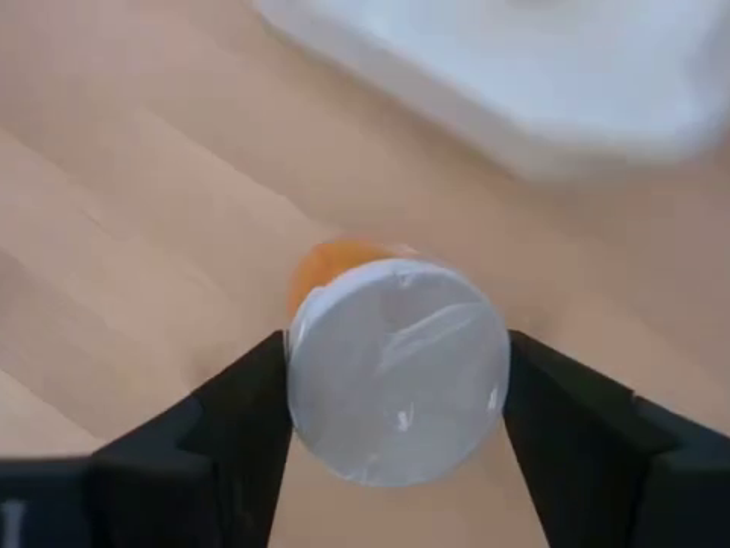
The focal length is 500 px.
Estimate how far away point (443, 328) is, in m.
0.09
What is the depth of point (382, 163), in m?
0.23
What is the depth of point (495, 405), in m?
0.09
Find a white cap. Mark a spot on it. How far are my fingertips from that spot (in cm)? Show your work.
Where the fingertips would meet: at (405, 358), depth ~ 10.9 cm
White cap: at (397, 334), depth ~ 8.8 cm
Forward = object depth - fingertip depth = 8.8 - 10.9 = -2.1 cm
Right of the fingertips ~ -0.3 cm
Down from the fingertips ~ -0.8 cm
Total distance = sqrt(forward**2 + right**2 + down**2) = sqrt((-2.1)**2 + (-0.3)**2 + (-0.8)**2) = 2.3 cm
